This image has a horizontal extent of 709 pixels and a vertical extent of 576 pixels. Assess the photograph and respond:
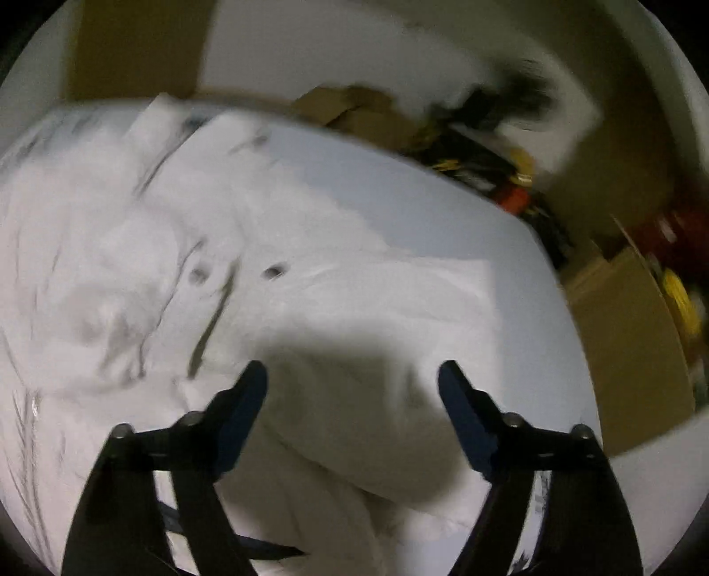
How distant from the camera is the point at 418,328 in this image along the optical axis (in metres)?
0.223

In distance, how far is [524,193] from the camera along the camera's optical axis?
1.483 m

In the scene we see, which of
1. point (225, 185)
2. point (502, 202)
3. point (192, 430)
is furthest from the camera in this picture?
point (502, 202)

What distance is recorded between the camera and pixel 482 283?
0.967 ft

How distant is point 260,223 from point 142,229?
0.111 m

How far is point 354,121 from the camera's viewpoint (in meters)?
1.058

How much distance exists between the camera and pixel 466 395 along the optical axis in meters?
0.083

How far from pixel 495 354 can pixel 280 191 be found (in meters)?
0.272

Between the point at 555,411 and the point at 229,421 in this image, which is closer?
the point at 229,421

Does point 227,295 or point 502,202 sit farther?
point 502,202

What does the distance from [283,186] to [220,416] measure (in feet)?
0.821

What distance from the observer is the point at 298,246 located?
229 millimetres

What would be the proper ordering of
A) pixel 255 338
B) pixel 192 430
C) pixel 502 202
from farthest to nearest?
pixel 502 202, pixel 255 338, pixel 192 430

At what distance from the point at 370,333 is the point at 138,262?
0.192 metres

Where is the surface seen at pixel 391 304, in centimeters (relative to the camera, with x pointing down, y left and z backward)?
(0.5, -2.8, -22.6)

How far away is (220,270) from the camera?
18.7cm

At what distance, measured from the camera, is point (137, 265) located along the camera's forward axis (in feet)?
0.524

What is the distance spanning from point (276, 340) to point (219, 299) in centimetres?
5.2

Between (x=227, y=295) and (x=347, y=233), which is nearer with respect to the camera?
(x=227, y=295)

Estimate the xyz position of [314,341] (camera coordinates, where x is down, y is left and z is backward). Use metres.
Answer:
(0.030, 0.030, -0.183)

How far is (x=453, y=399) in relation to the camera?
9.1 centimetres

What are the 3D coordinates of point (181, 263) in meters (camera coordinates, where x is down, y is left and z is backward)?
(-0.027, 0.136, -0.177)

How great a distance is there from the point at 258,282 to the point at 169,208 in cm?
12.2
